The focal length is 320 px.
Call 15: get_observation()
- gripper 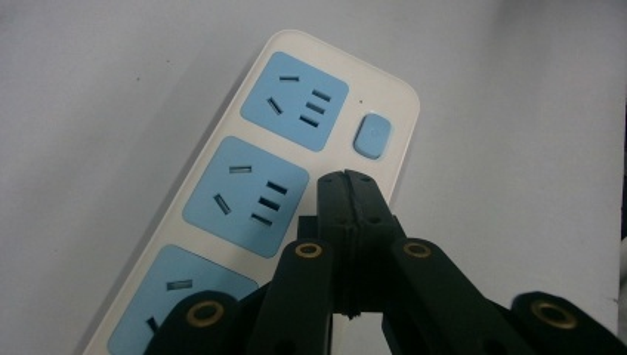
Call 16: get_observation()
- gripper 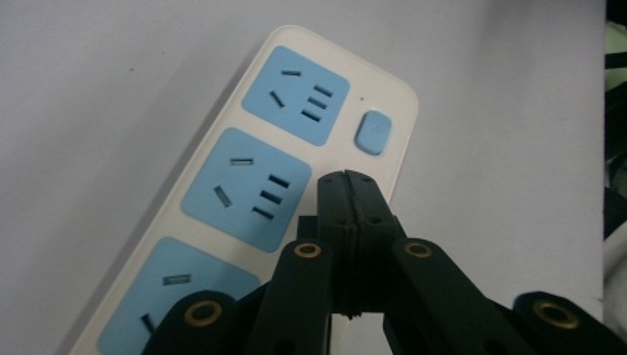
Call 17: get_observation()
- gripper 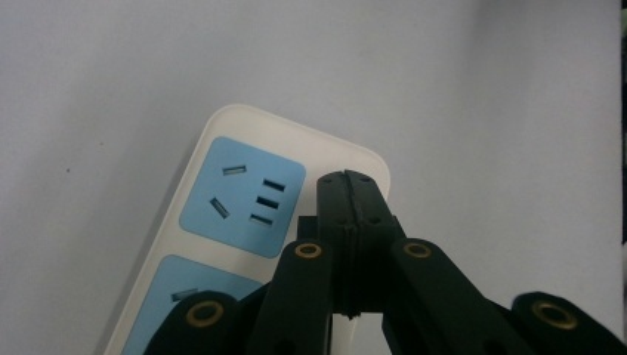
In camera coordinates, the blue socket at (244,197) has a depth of 10.9 cm.
